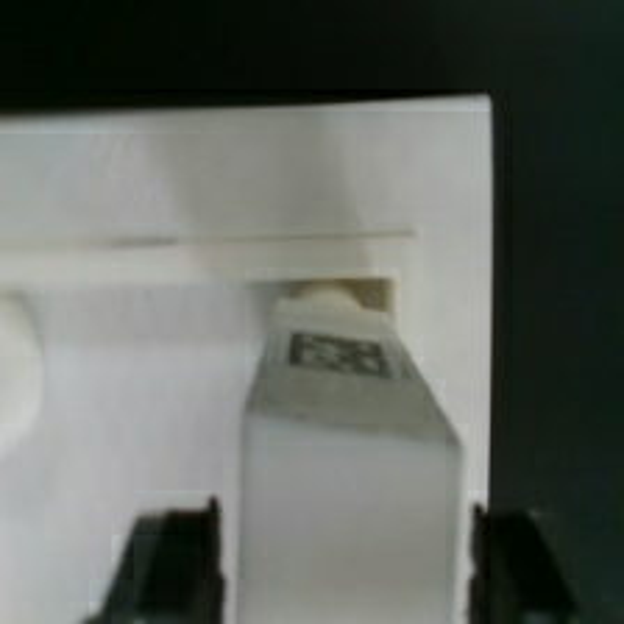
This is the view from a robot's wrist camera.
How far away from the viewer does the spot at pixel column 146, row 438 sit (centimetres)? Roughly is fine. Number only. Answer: 15
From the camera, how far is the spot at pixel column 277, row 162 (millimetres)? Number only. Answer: 122
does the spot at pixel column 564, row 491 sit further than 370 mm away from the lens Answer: Nope.
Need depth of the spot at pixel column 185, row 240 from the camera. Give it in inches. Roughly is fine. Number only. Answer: 5
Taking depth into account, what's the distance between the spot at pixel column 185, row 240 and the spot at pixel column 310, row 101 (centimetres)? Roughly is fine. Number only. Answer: 5
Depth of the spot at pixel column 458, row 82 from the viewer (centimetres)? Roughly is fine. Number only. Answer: 15
